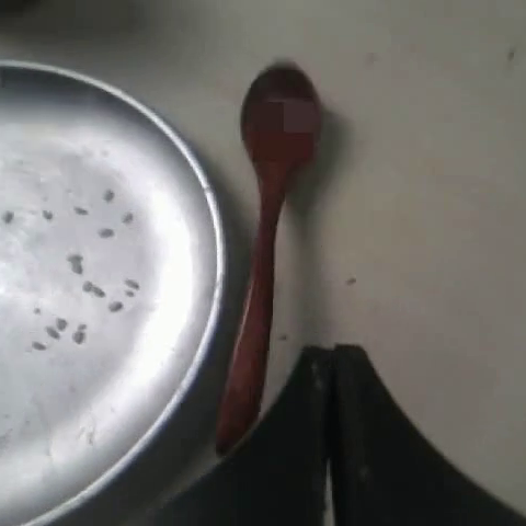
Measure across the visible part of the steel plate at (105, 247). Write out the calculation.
Physical span ≈ 16.5 cm
Edge pixels: (106, 86), (106, 483)
Span in the image = 483 - 86 = 397 px
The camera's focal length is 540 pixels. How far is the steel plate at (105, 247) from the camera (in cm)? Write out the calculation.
Depth = focal length * physical span / span in the image = 540 * 16.5 / 397 = 22.4 cm
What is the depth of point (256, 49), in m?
0.287
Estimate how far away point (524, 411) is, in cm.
23.3
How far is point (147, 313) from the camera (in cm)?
22.0
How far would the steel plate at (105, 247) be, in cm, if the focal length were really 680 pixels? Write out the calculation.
Depth = focal length * physical span / span in the image = 680 * 16.5 / 397 = 28.3 cm
